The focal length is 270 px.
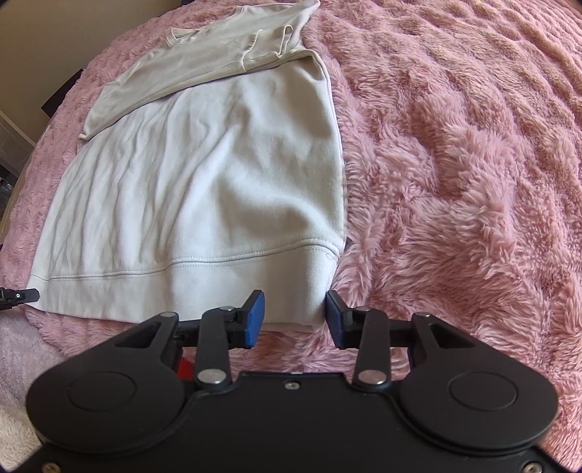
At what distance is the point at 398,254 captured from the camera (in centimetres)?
16.2

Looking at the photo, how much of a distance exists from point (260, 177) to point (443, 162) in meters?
0.15

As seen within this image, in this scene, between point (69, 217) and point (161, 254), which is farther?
point (69, 217)

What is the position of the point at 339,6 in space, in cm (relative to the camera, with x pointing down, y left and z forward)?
(-41.5, -8.6, 35.7)

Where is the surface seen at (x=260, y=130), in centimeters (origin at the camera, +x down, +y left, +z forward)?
(-9.9, 3.0, 24.3)

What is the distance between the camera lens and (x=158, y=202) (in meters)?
0.24

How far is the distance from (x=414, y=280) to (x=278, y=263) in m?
0.09

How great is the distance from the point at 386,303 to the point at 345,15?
0.44m

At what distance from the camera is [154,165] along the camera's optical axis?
27.5 centimetres

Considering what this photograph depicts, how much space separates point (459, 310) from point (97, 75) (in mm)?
942

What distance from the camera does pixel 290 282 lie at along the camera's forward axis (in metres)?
0.17

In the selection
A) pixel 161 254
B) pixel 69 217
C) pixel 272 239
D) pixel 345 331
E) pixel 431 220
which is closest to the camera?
pixel 345 331

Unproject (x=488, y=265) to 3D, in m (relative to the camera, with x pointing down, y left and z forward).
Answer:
(0.018, -0.118, 0.130)

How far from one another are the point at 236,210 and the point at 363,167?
0.10m

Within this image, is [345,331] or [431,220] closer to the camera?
[345,331]

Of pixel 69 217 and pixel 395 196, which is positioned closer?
pixel 395 196

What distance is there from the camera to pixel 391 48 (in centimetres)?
26.0

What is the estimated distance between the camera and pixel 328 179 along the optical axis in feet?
0.64

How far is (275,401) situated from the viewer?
5.0 cm

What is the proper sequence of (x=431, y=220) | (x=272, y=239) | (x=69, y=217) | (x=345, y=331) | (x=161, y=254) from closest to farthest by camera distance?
(x=345, y=331), (x=431, y=220), (x=272, y=239), (x=161, y=254), (x=69, y=217)

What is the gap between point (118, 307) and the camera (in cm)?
21.5

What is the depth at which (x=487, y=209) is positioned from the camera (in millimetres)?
143

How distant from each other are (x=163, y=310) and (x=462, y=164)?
0.843ft
